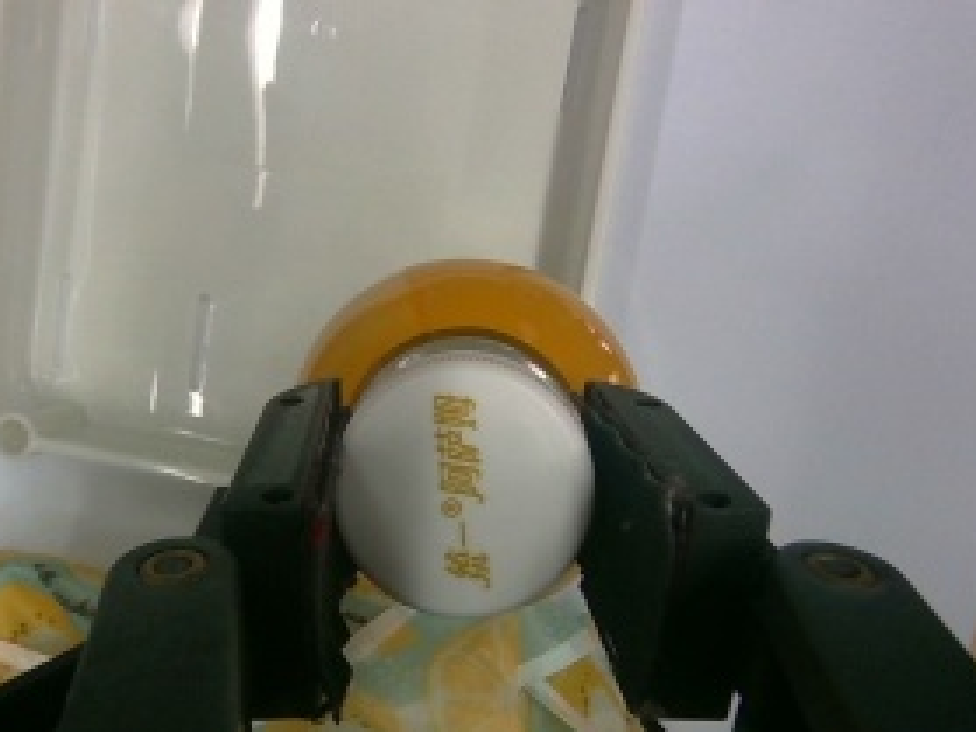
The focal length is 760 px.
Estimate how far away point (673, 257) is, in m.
0.263
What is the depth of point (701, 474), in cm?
8.0
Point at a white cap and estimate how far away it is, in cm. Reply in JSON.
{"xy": [467, 464], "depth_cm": 9.1}
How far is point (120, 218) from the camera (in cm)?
27.9
